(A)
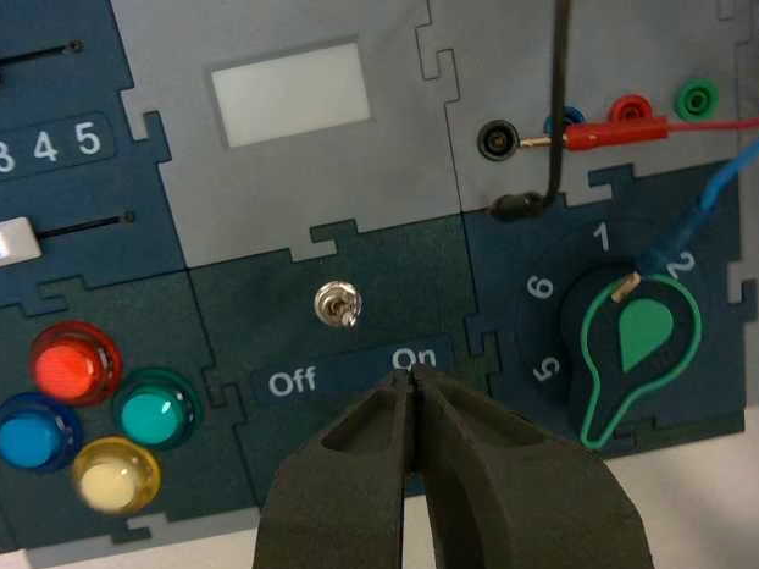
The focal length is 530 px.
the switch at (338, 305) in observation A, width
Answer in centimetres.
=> 1.7 cm
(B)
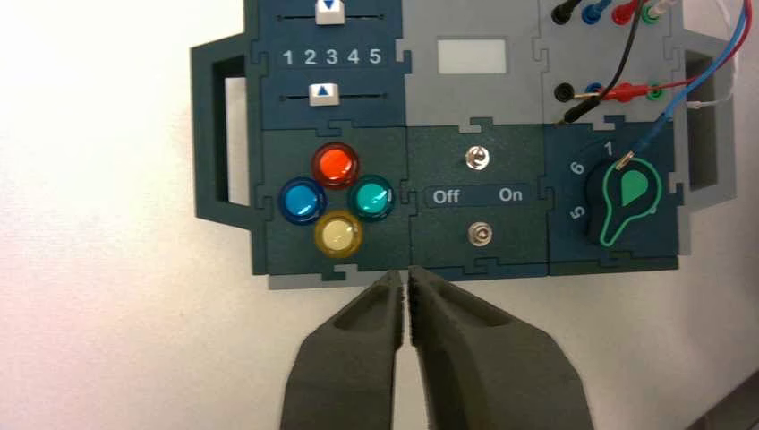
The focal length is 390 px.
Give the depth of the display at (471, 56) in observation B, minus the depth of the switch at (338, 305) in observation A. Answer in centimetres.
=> 8.4 cm
